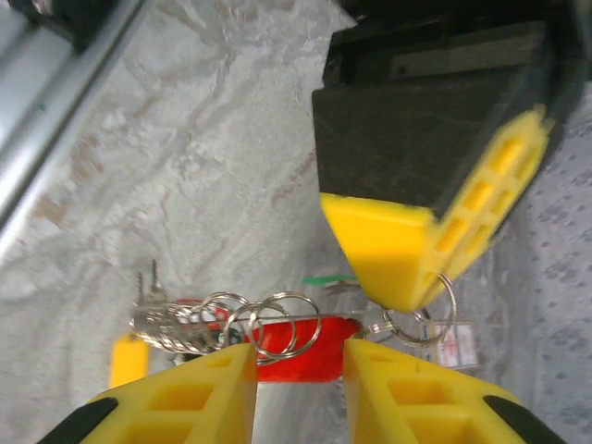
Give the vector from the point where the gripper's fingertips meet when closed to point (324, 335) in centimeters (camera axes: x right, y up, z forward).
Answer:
(0.8, -0.2, 2.7)

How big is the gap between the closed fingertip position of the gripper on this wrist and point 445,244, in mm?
50

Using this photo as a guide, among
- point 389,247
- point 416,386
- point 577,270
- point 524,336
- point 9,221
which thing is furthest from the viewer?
point 577,270

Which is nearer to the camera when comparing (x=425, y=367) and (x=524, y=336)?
(x=425, y=367)

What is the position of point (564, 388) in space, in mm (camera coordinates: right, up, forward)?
(419, -260, 560)

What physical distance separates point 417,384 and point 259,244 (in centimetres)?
25.8

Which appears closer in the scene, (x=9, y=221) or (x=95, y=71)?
(x=9, y=221)

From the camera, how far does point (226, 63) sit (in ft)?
1.162

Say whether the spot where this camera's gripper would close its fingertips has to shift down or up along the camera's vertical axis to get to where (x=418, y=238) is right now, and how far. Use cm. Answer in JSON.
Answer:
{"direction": "up", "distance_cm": 3.2}

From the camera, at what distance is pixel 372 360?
7.9cm

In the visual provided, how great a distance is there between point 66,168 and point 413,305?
24.8 cm

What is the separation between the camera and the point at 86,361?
22.5 centimetres

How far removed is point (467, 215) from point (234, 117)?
287 mm

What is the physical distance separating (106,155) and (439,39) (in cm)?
24.8

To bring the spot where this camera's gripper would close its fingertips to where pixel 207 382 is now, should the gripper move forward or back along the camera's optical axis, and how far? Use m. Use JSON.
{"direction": "back", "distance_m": 0.022}

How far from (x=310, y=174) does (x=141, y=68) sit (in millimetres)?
184

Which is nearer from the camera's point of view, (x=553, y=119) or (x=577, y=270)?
(x=553, y=119)

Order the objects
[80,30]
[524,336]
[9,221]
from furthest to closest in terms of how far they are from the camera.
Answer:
1. [524,336]
2. [80,30]
3. [9,221]

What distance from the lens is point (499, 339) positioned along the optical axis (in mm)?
518

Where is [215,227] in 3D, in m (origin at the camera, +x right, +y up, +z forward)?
(-0.068, -0.004, 0.302)

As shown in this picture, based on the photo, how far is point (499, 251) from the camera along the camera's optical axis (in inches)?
23.16

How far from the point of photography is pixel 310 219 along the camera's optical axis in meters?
0.366

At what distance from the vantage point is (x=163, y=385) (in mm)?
71

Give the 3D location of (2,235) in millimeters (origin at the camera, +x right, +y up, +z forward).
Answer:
(-180, -8, 218)

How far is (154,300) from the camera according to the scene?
25.8cm

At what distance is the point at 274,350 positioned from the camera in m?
0.122

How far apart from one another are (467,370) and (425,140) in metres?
0.440
